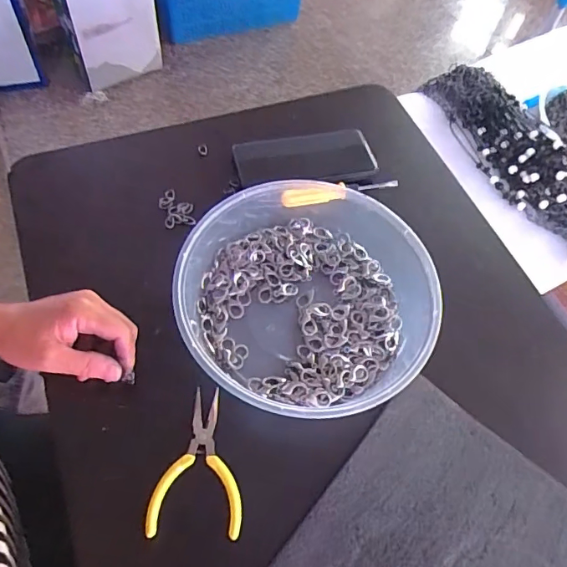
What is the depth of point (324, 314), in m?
0.43
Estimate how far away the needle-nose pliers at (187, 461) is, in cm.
40.5
